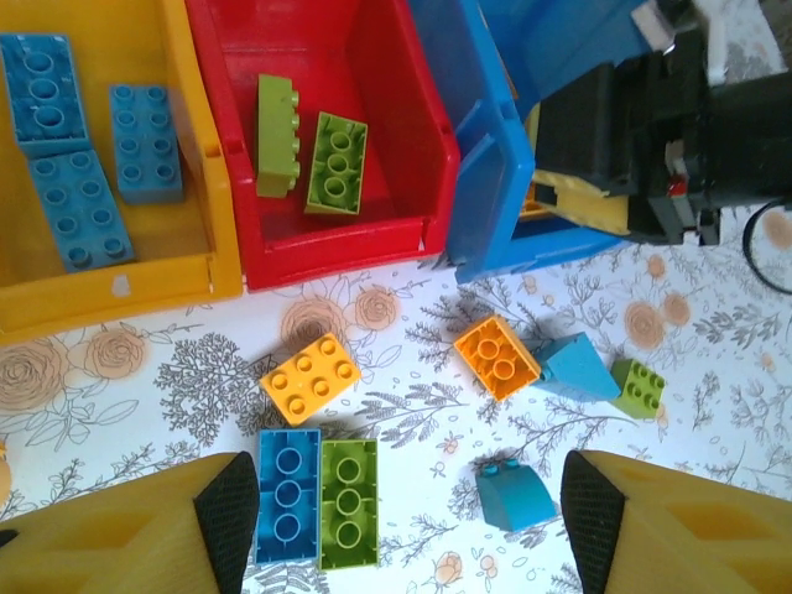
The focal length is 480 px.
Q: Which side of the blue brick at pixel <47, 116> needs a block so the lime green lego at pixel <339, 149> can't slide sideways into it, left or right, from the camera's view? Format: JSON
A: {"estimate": "right"}
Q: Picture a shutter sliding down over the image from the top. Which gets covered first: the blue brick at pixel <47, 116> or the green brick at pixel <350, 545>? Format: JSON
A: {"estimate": "the blue brick"}
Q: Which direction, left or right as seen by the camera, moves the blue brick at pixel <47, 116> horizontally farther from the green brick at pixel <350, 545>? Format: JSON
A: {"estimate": "left"}
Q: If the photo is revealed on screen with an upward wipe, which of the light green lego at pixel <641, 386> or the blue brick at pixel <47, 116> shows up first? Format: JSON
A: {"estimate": "the light green lego"}
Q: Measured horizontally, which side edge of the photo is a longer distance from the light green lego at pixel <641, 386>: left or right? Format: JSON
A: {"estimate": "left"}
